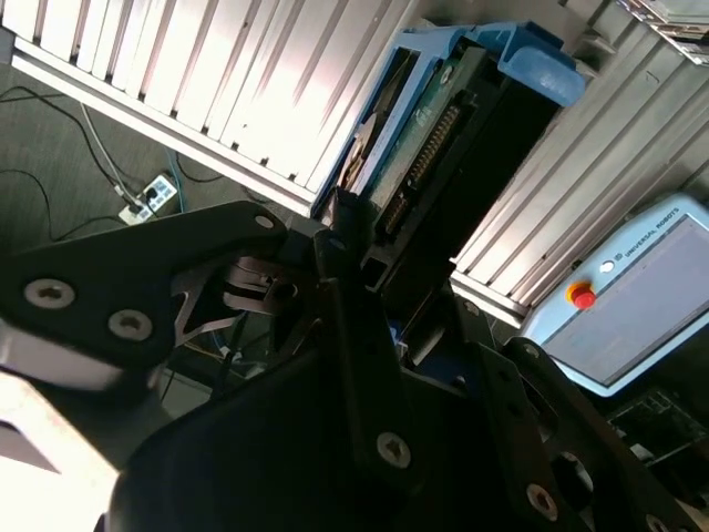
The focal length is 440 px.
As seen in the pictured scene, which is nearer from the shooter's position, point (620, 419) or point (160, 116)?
point (160, 116)

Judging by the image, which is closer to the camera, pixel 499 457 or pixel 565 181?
pixel 499 457

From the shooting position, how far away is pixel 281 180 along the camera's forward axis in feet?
1.861

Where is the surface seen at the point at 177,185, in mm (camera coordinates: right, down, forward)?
(-579, -260, 1454)

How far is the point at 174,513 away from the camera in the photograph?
0.051 m

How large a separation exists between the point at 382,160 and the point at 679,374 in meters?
2.177

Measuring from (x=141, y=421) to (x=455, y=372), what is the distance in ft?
0.228

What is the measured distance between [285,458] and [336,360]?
0.067 feet

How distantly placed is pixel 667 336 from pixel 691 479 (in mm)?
1989

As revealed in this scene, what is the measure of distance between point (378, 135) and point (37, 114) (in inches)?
62.36

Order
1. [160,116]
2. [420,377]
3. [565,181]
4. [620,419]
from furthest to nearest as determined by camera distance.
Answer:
[620,419] → [565,181] → [160,116] → [420,377]

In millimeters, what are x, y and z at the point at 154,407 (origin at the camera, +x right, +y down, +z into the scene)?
(-31, 23, 69)

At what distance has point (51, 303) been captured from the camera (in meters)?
0.066

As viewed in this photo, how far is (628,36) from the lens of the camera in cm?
47.2

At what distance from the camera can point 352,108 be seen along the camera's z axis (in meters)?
0.520

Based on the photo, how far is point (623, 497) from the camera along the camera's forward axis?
3.27 inches

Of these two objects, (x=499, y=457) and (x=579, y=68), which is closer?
(x=499, y=457)

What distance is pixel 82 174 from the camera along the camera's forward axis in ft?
4.750

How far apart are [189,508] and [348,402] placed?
2.7cm

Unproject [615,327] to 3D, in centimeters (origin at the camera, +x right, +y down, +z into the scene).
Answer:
(38.3, 9.3, 63.5)

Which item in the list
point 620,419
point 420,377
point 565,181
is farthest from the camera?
point 620,419

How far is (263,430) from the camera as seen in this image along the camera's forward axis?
6.6 centimetres

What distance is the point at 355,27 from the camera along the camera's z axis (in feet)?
1.559
